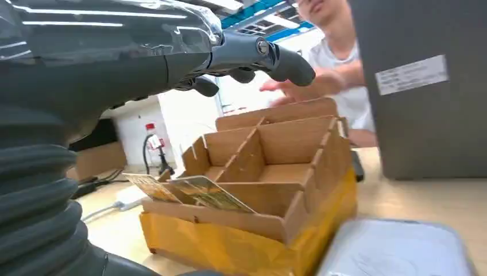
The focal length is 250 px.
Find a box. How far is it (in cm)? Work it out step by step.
Position in the image: (278, 161)
Endpoints: (141, 219), (354, 179)
Size in pixels = √((354 − 141)² + (219 − 179)²) = 217 px
Real size ≈ 24.7 cm
Distance = focal length × real size / size in pixels = 250 × 24.7 / 217 = 28.5 cm
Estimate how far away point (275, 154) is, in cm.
31.0
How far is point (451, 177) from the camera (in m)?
0.302
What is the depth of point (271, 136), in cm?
30.6
